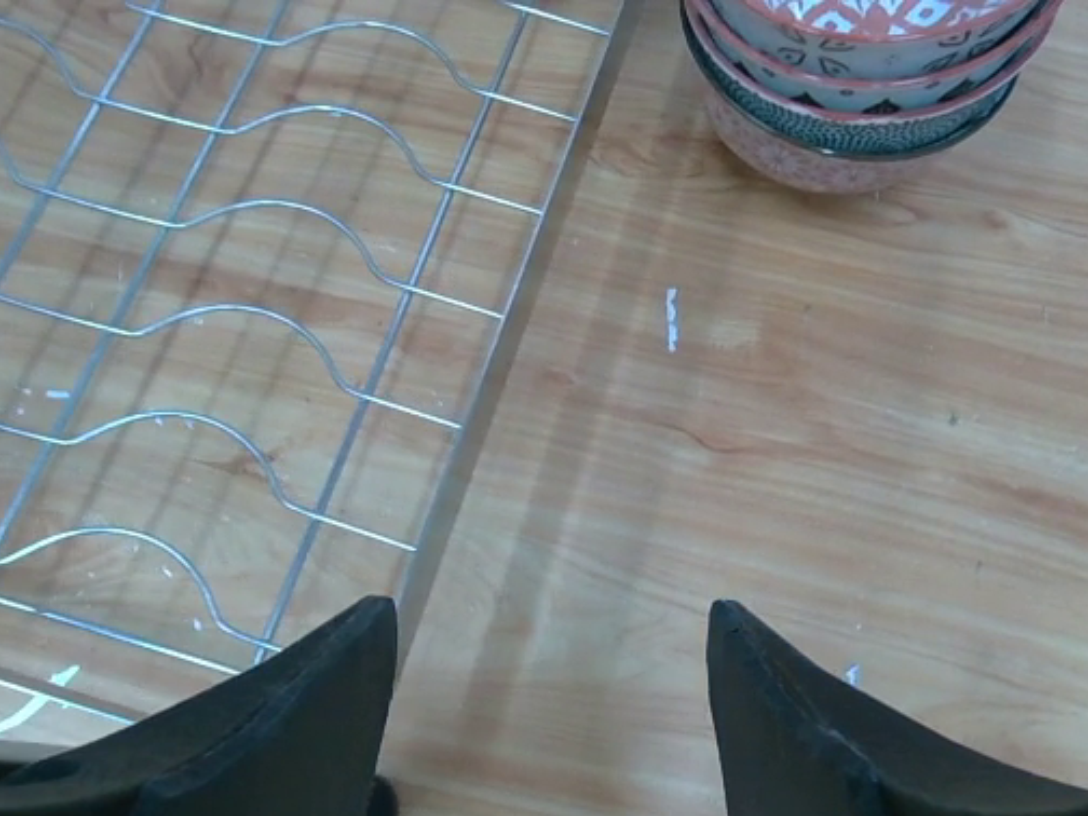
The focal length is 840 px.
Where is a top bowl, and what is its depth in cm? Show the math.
Pixel: (830, 37)
Opposite edges: (743, 39), (1002, 39)
Apparent span = 1002 - 743 = 259 px
Actual span ≈ 7.2 cm
Depth = focal length · actual span / apparent span = 840 · 7.2 / 259 = 23.4 cm
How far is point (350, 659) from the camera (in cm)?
12.1
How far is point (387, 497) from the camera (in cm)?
28.6
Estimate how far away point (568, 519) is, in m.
0.287
